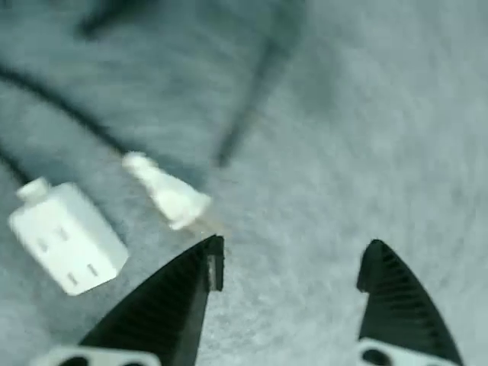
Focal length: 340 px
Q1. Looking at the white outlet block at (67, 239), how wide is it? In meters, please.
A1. 0.04 meters

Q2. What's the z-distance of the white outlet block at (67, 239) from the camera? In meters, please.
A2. 0.16 meters

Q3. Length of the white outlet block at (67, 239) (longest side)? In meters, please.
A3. 0.06 meters

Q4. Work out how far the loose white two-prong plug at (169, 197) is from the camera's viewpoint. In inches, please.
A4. 6 inches

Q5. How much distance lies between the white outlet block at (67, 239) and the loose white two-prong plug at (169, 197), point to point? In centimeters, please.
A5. 5 centimeters

